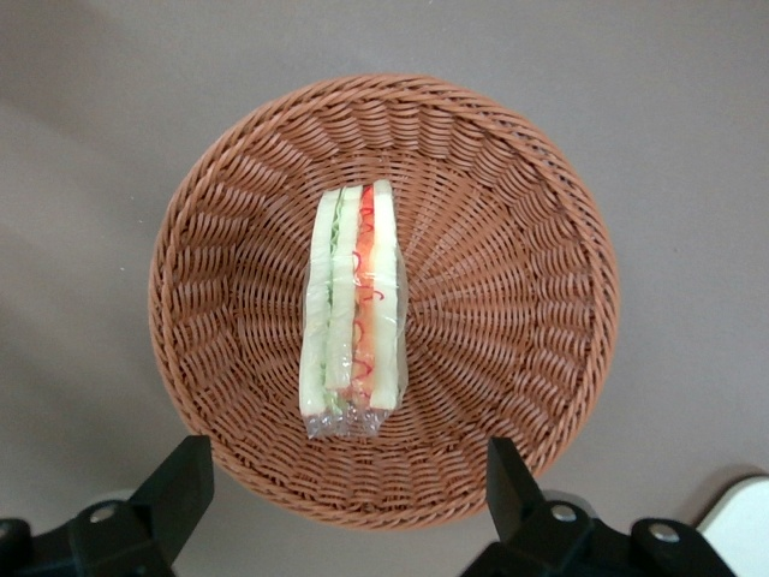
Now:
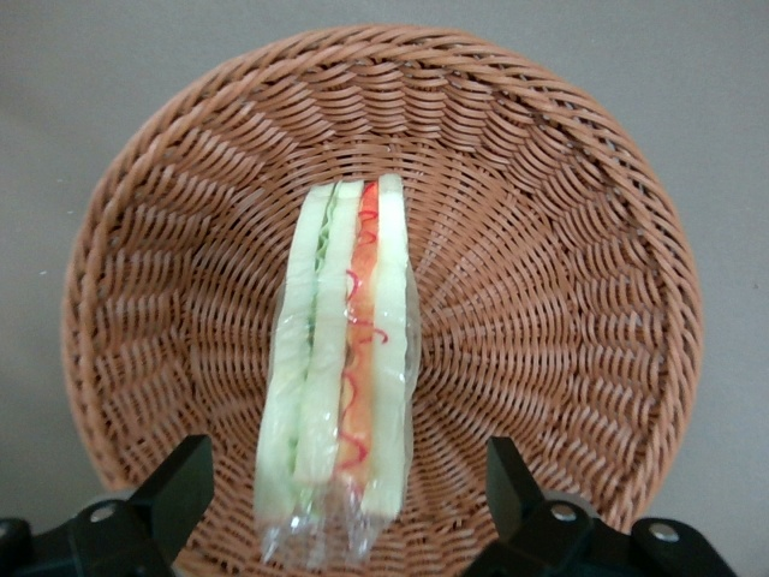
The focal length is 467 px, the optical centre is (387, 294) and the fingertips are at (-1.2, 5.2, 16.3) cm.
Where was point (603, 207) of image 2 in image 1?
[541, 196]
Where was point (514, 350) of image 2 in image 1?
[485, 308]
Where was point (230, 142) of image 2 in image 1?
[262, 163]
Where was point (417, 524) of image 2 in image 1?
[419, 450]
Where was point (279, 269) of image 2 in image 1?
[302, 256]
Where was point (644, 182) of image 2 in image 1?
[567, 177]
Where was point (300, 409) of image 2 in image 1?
[326, 344]
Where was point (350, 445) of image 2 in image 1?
[360, 365]
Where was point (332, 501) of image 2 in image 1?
[351, 400]
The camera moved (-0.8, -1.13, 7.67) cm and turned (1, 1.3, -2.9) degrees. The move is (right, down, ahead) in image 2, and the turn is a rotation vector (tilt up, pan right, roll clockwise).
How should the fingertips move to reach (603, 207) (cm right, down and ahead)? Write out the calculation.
Match in image 1: (541, 196)
Lens distortion: small
Corrected for the turn = (541, 196) rotated by (-1, -1.3, 2.9) degrees = (533, 213)
Disparity in x = 533 - 603 = -70 px
Pixels from centre = 533 - 387 = 146 px
Depth = (focal length × move right - pixels from centre × move ahead) / disparity = (467 × (-0.8) - 146 × 7.67) / (-70) = (-373.6 - 1119.82) / (-70) = -1493.42 / (-70) = 21.3 cm
Right of the camera = (x - centre x) × depth / focal length = (603 - 387) × 21.3 / 467 = 9.9 cm
Down from the camera = (y - centre y) × depth / focal length = (207 - 294) × 21.3 / 467 = -4.0 cm
Offset = (right, down, depth) - fingertips = (9.9, -4.0, 21.3) - (-1.2, 5.2, 16.3) = (11.1, -9.2, 5.0) cm
Between the fingers? no
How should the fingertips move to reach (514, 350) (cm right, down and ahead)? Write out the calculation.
Match in image 1: (485, 308)
Lens distortion: small
Corrected for the turn = (485, 308) rotated by (-1, -1.3, 2.9) degrees = (473, 321)
Disparity in x = 473 - 514 = -41 px
Pixels from centre = 473 - 387 = 86 px
Depth = (focal length × move right - pixels from centre × move ahead) / disparity = (467 × (-0.8) - 86 × 7.67) / (-41) = (-373.6 - 659.62) / (-41) = -1033.22 / (-41) = 25.2 cm
Right of the camera = (x - centre x) × depth / focal length = (514 - 387) × 25.2 / 467 = 6.9 cm
Down from the camera = (y - centre y) × depth / focal length = (350 - 294) × 25.2 / 467 = 3.0 cm
Offset = (right, down, depth) - fingertips = (6.9, 3.0, 25.2) - (-1.2, 5.2, 16.3) = (8.1, -2.2, 8.9) cm
Between the fingers? no
